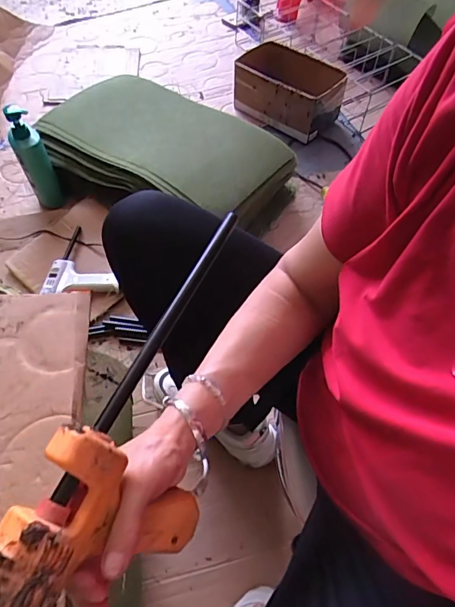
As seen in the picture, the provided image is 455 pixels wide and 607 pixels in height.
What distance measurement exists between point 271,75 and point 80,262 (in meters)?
0.73

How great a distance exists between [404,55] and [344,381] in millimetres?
1322

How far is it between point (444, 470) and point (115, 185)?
90.8 centimetres

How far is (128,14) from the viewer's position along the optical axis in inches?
64.25

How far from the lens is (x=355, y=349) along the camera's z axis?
1.094 feet

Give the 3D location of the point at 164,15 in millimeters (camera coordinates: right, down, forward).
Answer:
(-235, -1066, 1628)

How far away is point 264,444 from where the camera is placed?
0.76 meters

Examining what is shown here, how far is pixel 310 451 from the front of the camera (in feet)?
1.59

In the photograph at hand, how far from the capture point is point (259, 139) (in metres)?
1.09

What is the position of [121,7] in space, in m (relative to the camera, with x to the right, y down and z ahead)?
(-0.400, -1.114, 1.651)

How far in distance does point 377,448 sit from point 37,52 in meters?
1.67

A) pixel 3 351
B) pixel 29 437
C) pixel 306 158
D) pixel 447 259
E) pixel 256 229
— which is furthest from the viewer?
pixel 306 158

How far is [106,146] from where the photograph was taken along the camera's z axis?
1.03 metres

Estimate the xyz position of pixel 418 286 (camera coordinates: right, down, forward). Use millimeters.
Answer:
(125, -11, 286)

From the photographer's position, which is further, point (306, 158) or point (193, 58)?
point (193, 58)

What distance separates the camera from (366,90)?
1432mm

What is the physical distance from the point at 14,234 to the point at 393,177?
3.170ft

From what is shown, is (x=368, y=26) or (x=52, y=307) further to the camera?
(x=368, y=26)

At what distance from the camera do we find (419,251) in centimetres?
27.8

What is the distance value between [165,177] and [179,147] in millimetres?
104

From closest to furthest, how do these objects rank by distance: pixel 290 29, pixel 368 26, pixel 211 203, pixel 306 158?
pixel 211 203 < pixel 306 158 < pixel 368 26 < pixel 290 29

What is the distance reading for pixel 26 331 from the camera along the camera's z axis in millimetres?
541
